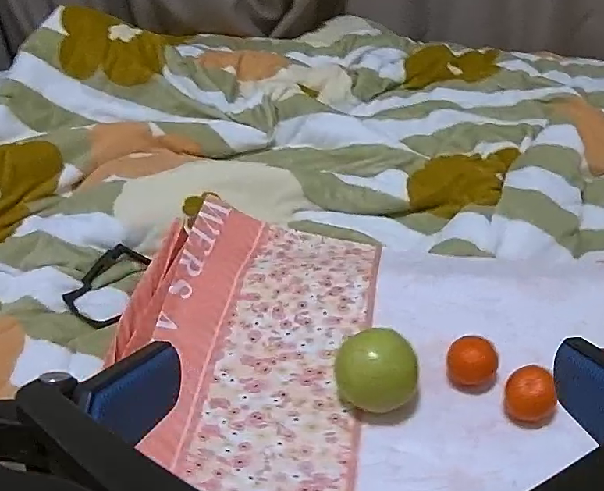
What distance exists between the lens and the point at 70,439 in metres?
0.082

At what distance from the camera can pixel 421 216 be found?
83.8 cm

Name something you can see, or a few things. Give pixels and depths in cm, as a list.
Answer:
- pink floral towel [281, 332]: 43.9 cm
- striped quilt [367, 154]: 93.7 cm
- green apple [375, 368]: 35.5 cm

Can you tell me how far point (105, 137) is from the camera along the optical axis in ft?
3.181

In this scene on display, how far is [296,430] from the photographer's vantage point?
371 millimetres

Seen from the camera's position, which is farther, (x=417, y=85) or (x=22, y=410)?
(x=417, y=85)

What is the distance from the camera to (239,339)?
17.11 inches

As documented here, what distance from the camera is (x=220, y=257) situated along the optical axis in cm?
51.6

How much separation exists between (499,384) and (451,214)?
0.470m

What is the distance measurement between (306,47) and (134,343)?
102.6 cm

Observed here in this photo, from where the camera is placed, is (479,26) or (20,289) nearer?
(20,289)

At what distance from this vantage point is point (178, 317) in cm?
45.7

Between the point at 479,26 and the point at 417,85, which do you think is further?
the point at 479,26

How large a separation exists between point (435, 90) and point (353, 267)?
760 mm

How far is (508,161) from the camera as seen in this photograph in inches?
35.21

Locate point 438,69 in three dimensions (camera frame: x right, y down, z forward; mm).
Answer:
(295, -385, 1210)

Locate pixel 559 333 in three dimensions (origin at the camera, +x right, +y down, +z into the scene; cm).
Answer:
(19.4, 7.0, 41.2)

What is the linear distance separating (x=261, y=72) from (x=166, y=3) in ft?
1.444
